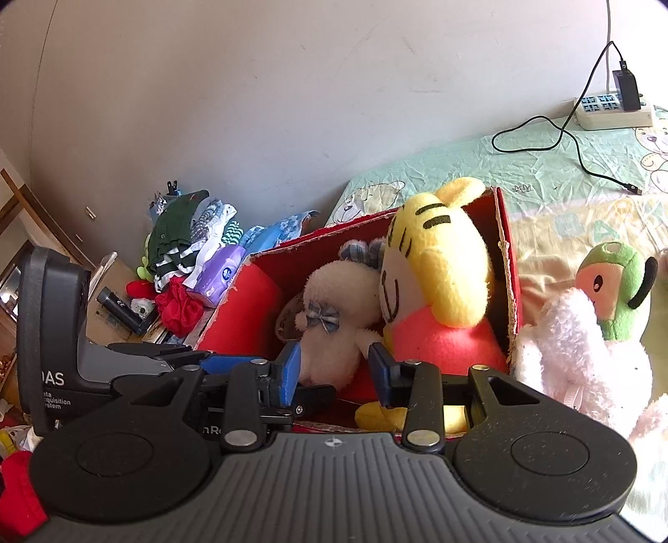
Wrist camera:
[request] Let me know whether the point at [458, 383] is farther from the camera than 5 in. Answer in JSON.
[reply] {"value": false}
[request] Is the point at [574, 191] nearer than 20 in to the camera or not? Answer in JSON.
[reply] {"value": true}
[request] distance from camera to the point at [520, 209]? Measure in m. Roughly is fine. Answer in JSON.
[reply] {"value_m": 0.36}
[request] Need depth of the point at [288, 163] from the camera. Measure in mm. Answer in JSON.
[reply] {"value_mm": 767}
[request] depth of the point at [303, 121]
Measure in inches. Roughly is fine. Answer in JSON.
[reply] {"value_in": 26}
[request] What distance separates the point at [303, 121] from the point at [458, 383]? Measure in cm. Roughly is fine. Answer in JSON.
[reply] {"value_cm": 70}
